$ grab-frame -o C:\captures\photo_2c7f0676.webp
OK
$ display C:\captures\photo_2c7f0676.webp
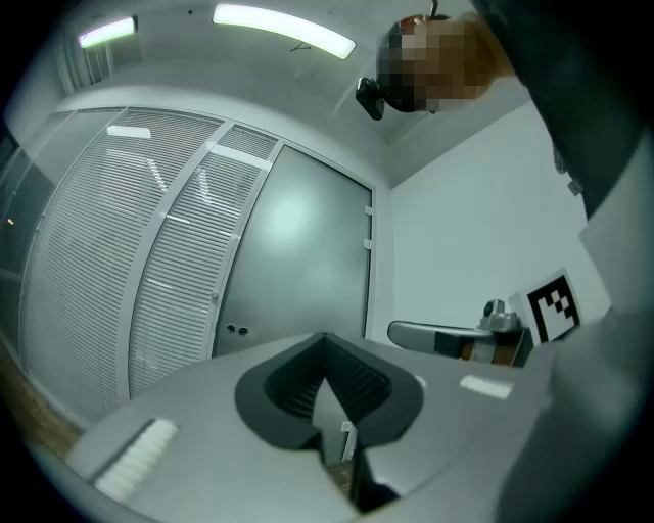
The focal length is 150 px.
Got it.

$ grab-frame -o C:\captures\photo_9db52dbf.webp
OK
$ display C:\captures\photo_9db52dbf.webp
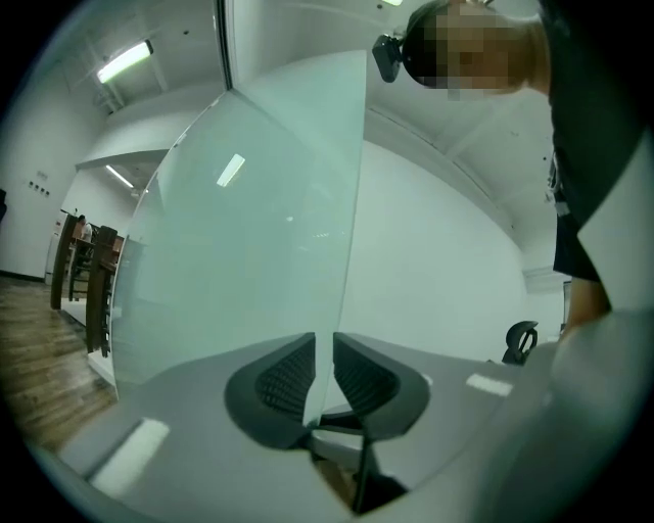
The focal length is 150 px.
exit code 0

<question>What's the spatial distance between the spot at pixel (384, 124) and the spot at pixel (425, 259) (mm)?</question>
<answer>1413 mm</answer>
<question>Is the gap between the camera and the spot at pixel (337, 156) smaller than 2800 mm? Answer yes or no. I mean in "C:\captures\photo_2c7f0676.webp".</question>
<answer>yes</answer>
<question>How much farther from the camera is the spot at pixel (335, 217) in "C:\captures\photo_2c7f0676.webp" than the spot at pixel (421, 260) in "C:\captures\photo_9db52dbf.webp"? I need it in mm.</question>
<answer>191 mm</answer>
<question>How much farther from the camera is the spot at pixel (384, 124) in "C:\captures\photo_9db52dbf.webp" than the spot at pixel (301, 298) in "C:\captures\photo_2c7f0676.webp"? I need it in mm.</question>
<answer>406 mm</answer>
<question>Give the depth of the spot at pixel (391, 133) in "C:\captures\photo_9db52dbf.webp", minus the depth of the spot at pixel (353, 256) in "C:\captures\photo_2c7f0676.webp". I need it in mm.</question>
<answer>166 mm</answer>
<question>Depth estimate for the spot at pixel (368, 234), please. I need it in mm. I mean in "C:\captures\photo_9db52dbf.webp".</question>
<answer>769 mm</answer>
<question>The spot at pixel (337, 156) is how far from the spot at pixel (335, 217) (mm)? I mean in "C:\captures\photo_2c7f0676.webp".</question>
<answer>613 mm</answer>
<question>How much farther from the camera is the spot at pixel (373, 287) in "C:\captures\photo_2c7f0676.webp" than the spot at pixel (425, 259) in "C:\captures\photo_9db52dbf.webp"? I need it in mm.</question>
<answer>149 mm</answer>
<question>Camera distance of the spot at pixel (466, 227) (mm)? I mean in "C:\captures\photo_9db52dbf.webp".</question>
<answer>1037 mm</answer>
